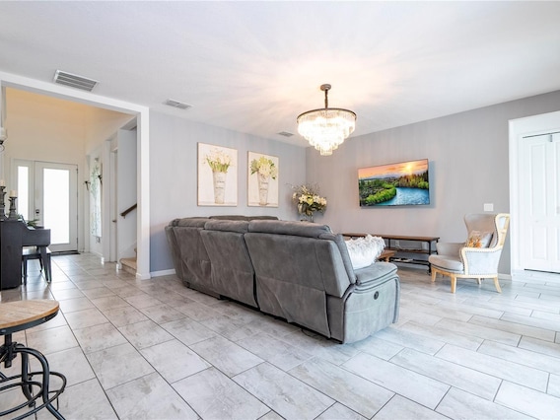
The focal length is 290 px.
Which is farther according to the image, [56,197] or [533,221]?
[56,197]

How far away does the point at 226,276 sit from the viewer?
327 centimetres

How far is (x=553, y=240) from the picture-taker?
486cm

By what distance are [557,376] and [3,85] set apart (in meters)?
6.10

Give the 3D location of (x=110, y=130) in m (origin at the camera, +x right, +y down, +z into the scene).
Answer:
(-3.54, -1.66, 5.99)

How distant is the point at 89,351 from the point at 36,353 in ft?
2.59

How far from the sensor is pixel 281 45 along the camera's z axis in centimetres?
289

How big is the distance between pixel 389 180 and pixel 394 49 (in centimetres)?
318

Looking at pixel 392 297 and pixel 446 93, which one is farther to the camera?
pixel 446 93

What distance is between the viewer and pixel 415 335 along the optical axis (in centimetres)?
254

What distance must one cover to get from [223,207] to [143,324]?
3231mm

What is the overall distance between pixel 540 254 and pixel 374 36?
484 cm

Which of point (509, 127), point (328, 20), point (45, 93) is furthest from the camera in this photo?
point (509, 127)

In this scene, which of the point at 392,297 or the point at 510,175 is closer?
the point at 392,297

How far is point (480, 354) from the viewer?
7.28 feet

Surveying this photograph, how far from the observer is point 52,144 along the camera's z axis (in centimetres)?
725

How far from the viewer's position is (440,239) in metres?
5.21

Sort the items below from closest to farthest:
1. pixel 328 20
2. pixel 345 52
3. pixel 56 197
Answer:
pixel 328 20 → pixel 345 52 → pixel 56 197

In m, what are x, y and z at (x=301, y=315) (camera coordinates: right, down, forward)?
(0.18, 0.91, 2.51)

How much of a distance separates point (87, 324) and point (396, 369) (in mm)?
2746

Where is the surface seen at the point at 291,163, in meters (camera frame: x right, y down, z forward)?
(0.27, -1.16, 7.15)

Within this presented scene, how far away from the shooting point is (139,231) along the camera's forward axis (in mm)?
4643

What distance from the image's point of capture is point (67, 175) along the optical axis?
24.7 feet
